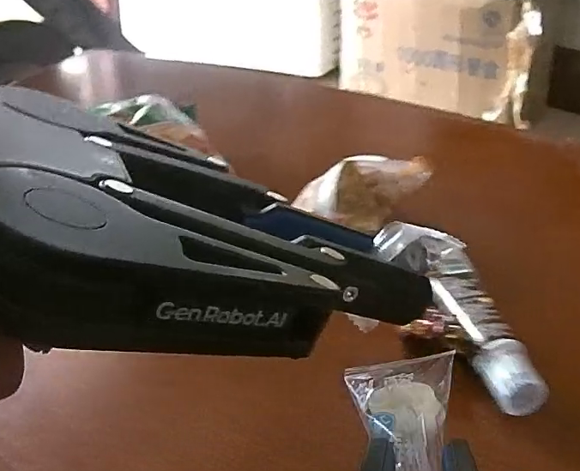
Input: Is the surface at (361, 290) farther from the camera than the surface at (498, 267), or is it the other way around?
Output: The surface at (498, 267).
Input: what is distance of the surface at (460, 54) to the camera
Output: It's roughly 141.1 cm from the lens.
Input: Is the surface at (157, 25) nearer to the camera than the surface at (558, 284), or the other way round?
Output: Looks like the surface at (558, 284).
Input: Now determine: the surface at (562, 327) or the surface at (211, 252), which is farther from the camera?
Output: The surface at (562, 327), by depth.
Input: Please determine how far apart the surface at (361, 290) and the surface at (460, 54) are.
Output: Estimated: 136.8 cm.
